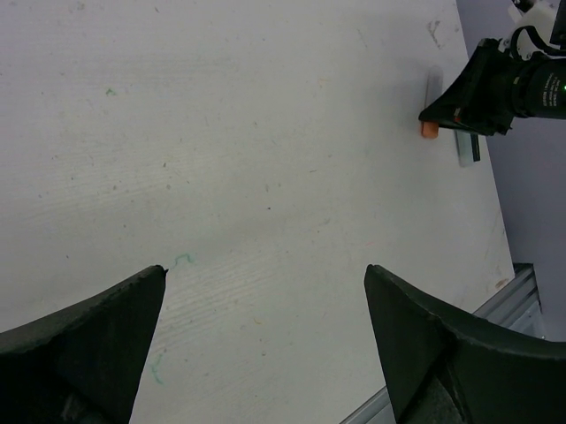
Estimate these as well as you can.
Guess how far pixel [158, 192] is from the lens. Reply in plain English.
Measured from the camera, pixel [158, 192] is 0.288 meters away.

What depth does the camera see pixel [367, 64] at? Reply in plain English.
Seen from the camera, pixel [367, 64] lies at a depth of 0.445 meters.

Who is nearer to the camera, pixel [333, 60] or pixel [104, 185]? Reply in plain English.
Of the two, pixel [333, 60] and pixel [104, 185], the one nearest the camera is pixel [104, 185].

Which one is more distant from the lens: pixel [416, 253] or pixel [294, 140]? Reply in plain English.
Of pixel [416, 253] and pixel [294, 140], the one with the larger depth is pixel [416, 253].

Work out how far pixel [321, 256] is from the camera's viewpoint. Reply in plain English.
From where the picture was taken, pixel [321, 256] is about 0.378 meters away.

